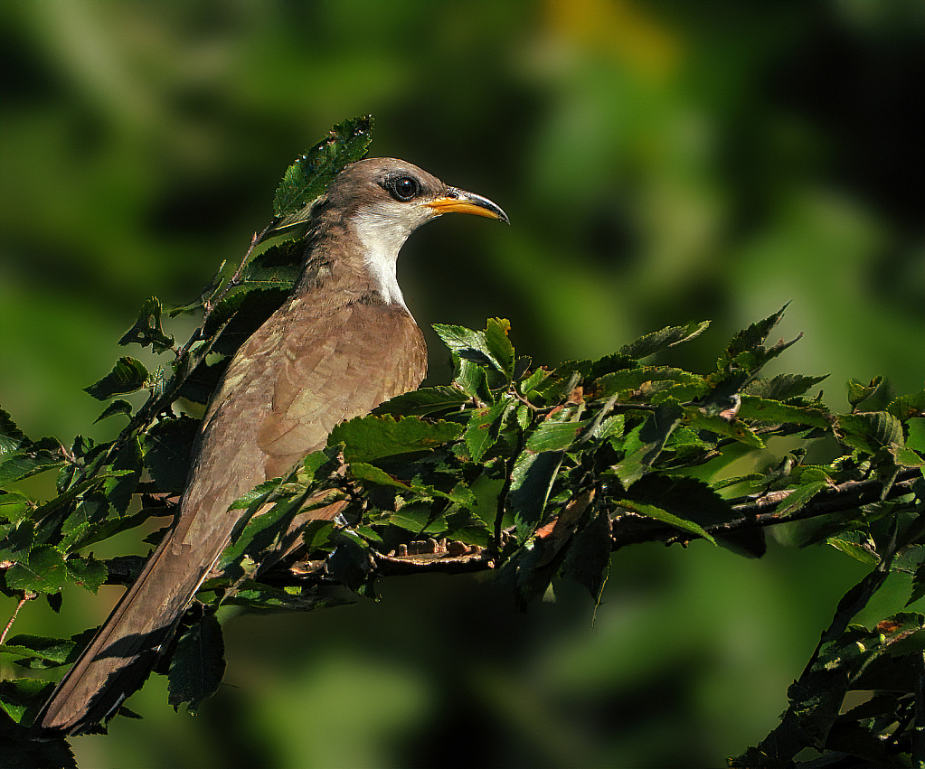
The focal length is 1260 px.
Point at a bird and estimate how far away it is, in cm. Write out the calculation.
Pixel: (278, 407)
Opposite edges: (66, 731), (427, 172)
Span in the image = √((427 - 66)² + (731 - 172)²) = 665 px
Physical span ≈ 28.5 cm
Distance from the camera = focal length · physical span / span in the image = 1260 · 28.5 / 665 = 54.0 cm
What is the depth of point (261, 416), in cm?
52.2
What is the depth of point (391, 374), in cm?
55.9
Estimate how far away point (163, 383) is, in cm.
48.5
